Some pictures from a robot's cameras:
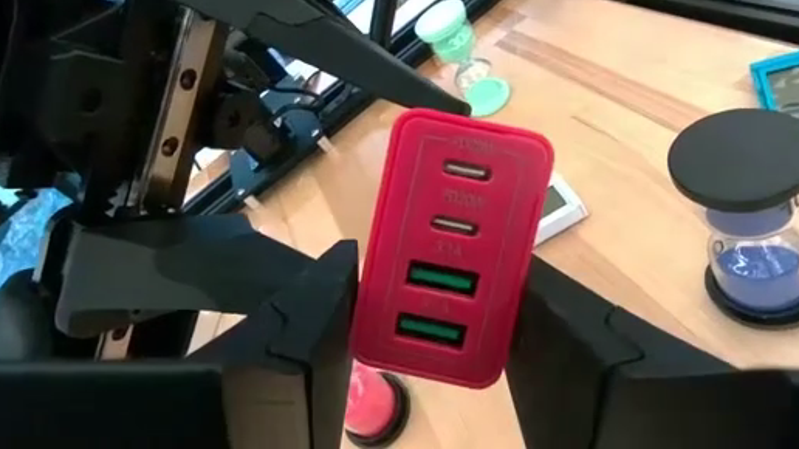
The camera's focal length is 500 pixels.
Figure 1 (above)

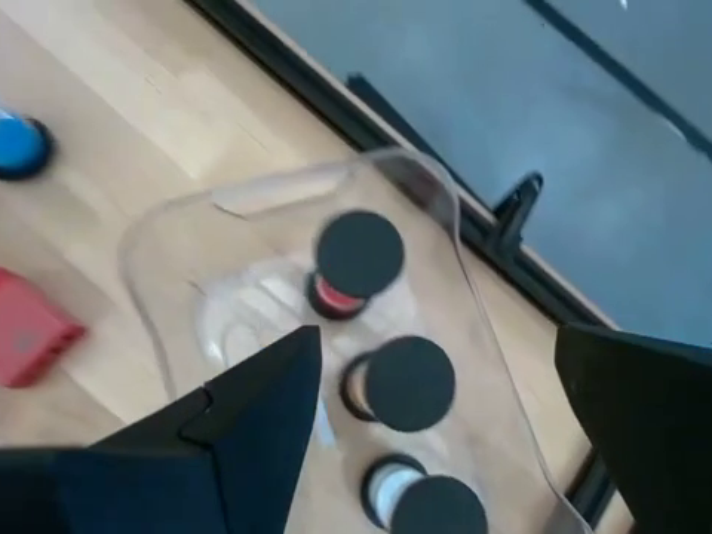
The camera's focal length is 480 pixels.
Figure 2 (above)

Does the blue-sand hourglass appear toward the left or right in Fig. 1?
Right
